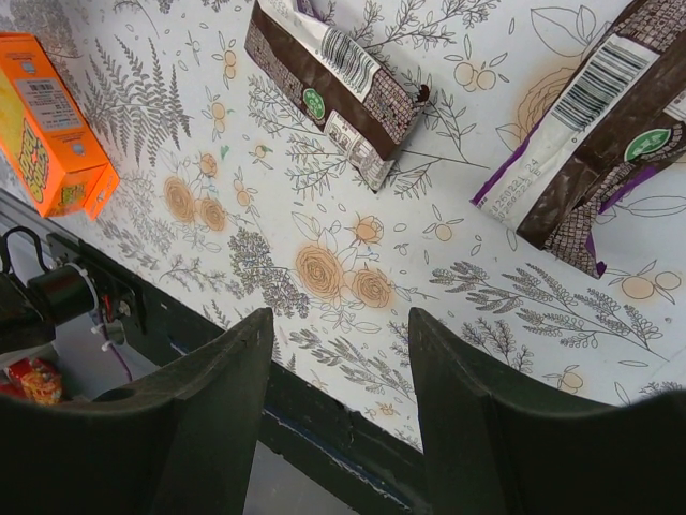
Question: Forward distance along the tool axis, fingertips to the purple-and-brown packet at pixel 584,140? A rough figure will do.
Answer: 2 inches

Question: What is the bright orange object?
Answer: It is a small box with yellow on one side and a barcode label.

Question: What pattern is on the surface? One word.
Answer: Floral

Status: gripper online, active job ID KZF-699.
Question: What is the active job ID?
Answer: The active job ID is KZF-699.

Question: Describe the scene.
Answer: Two brown packets with barcodes and purple edges lie on a white surface printed with flowers and leaves, with a bright orange box at the upper left. Two dark gripper fingers reach in from the bottom. Beyond the dark edge of the surface, some dark equipment and a red item can be seen at the lower left.

